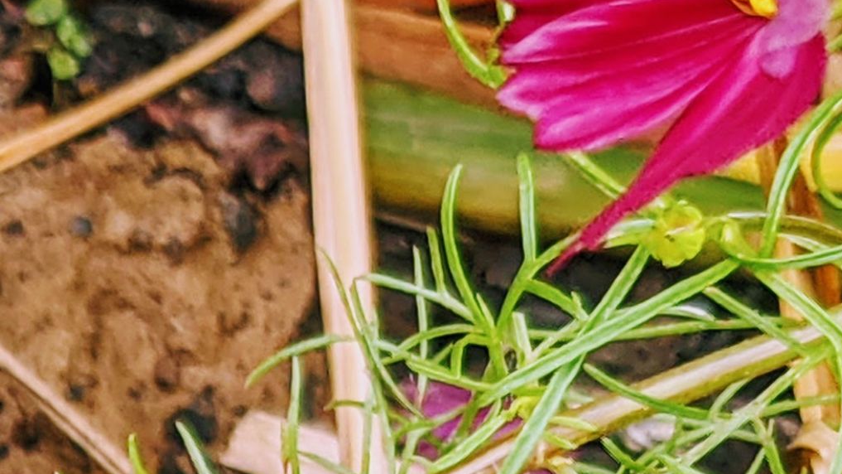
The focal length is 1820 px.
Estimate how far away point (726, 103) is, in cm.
20.1
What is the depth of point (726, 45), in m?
0.21
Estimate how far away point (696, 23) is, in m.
0.21
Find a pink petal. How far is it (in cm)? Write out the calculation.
Position in the image: (718, 133)
Edge pixels: (556, 265), (824, 52)
Size in pixels = sqrt((824 - 556)^2 + (265 - 52)^2) = 342 px
Actual size ≈ 3.7 cm
Depth = focal length * actual size / size in pixels = 1820 * 3.7 / 342 = 19.7 cm
